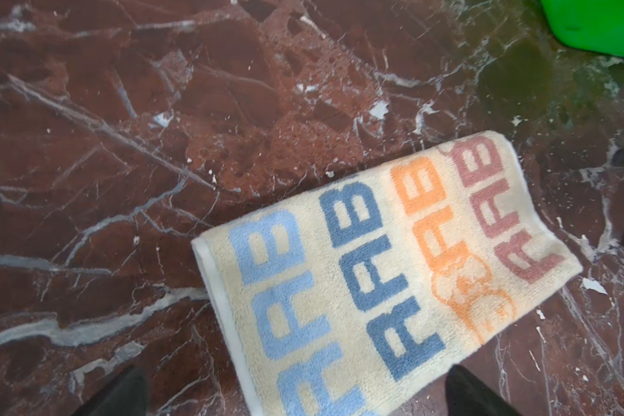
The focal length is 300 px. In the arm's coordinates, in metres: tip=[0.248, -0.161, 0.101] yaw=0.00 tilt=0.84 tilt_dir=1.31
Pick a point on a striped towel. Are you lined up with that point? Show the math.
Striped towel: pixel (379, 279)
Going straight down, the gripper lands at: (255, 362)
Error right in the picture ≈ 0.081 m
Error up in the picture ≈ 0.043 m
Picture right, in the arm's axes = (cos(yaw), sin(yaw)) = (cos(0.00), sin(0.00)) = (1.000, 0.000)
Picture up, in the arm's axes = (-sin(yaw), cos(yaw)) = (0.000, 1.000)
Move = error right · picture right + error up · picture up = 0.081 · (1.000, 0.000) + 0.043 · (0.000, 1.000) = (0.081, 0.043) m
Goal = tip + move = (0.248, -0.161) + (0.081, 0.043) = (0.329, -0.118) m
Distance to move = √(0.081² + 0.043²) = 0.092 m
Lined up (within 0.02 m)? 0.092 ≥ 0.02, so no
